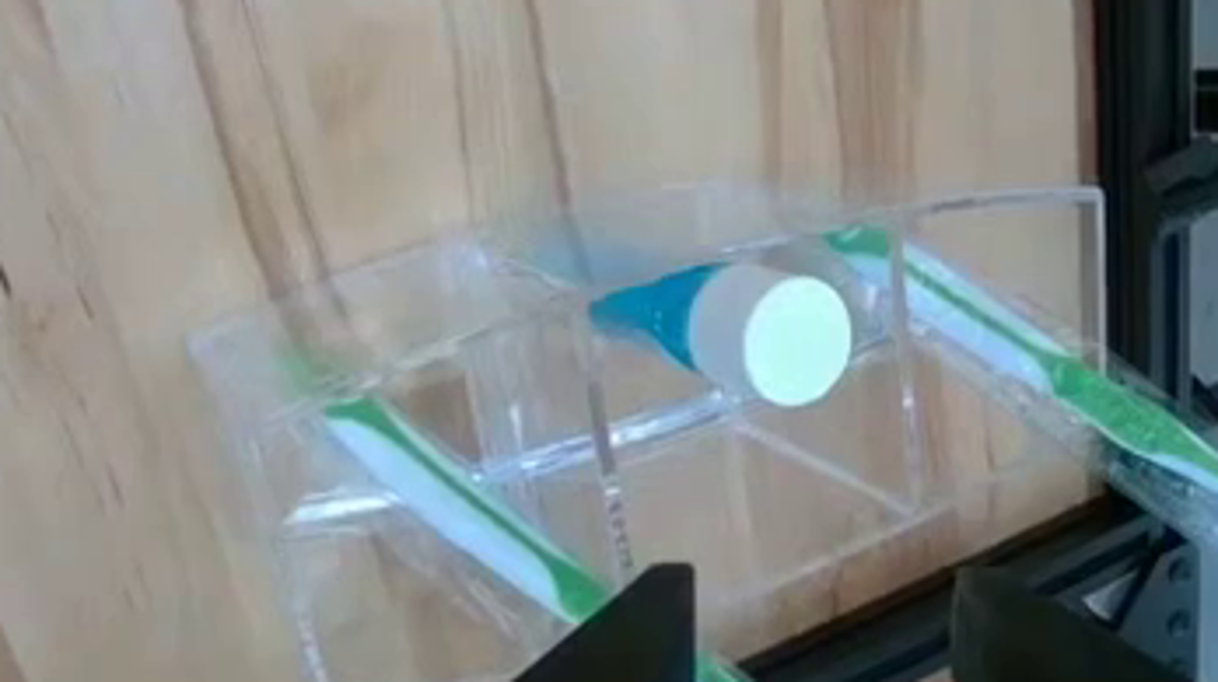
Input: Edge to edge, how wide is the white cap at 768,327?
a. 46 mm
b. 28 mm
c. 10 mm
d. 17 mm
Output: b
